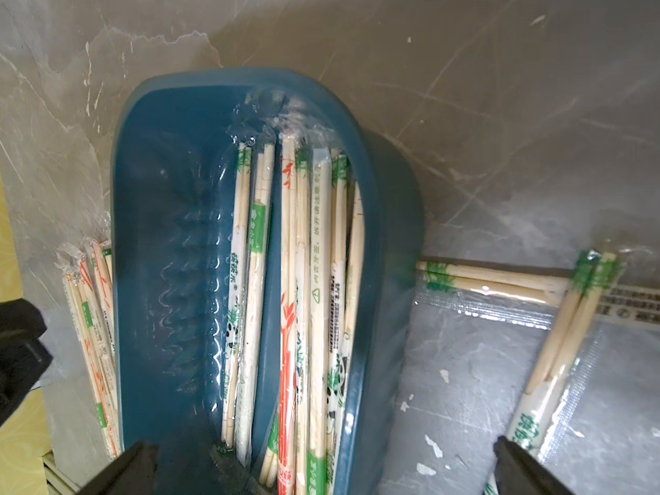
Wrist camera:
Operator: Could you estimate how far the spot at pixel (523, 279) is from the camera? Measure in centimeters. A rough figure will do. Leave out the unit.
Robot: 14
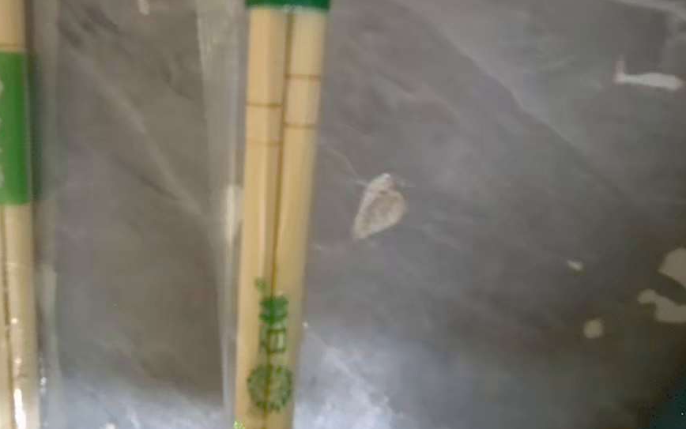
Operator: Could you estimate how far the spot at pixel (633, 133) is from the camera? Measure in centimeters. A rough figure will do. Leave out the unit.
Robot: 12
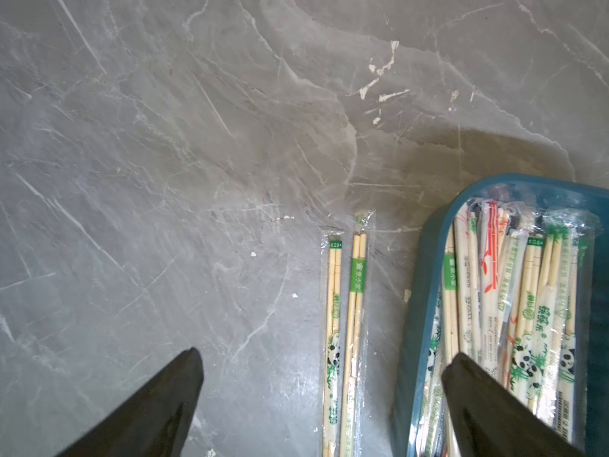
Operator: Could you estimate how far the spot at pixel (278, 72) is from the camera? Measure in centimeters. A rough figure will do. Leave out the unit.
Robot: 23
